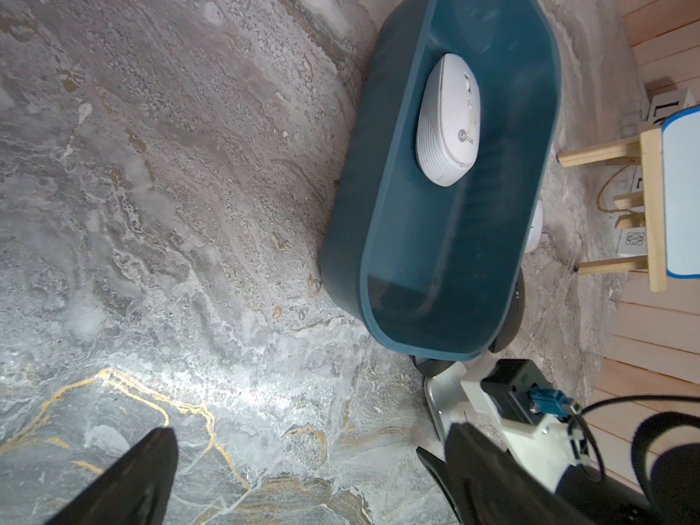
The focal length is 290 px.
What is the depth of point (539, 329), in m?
0.42
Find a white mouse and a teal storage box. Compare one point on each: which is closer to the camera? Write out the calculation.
White mouse: at (448, 117), depth ≈ 22.0 cm
Teal storage box: at (422, 250), depth ≈ 26.4 cm
Compare the depths: 22.0 < 26.4
Closer to the camera: white mouse
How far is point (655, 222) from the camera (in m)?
0.35
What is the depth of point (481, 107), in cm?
25.7
